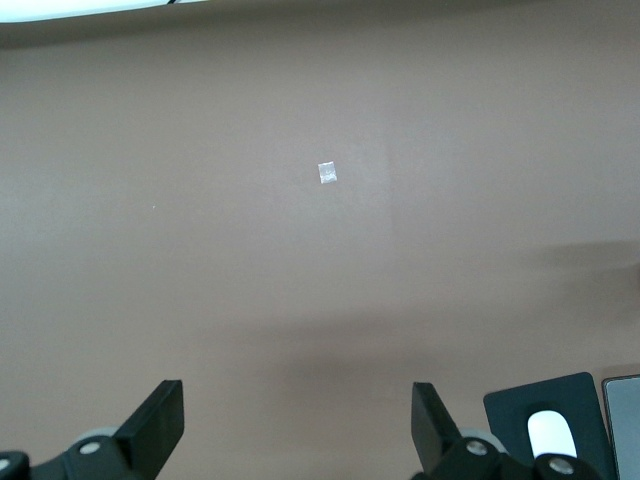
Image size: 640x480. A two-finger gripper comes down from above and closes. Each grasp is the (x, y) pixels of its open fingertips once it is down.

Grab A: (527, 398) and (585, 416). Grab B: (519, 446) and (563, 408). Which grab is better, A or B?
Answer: B

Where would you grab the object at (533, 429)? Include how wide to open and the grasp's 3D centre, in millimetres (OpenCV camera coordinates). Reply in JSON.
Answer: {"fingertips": [[518, 432], [572, 423]], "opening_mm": 77, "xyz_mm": [328, 271, 567]}

